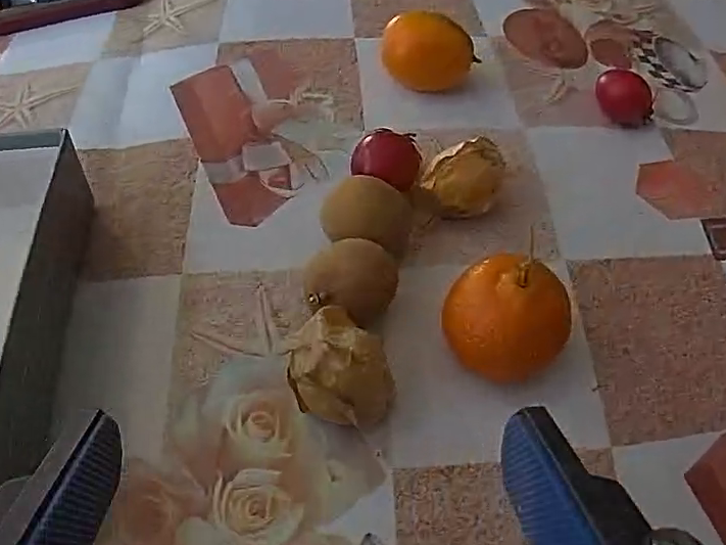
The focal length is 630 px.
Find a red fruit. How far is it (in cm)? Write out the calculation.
Pixel: (387, 159)
Edges: (356, 145), (420, 169)
Size in the image = √((420 - 356)² + (169 - 145)²) = 68 px
Real size ≈ 2.3 cm
Distance from the camera = focal length · real size / size in the image = 630 · 2.3 / 68 = 21.3 cm
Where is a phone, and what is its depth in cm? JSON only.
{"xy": [30, 0], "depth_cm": 32.0}
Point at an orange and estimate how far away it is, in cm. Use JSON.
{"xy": [506, 317], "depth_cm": 15.5}
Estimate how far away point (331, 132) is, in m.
0.24
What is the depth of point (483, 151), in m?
0.20
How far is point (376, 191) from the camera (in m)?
0.19
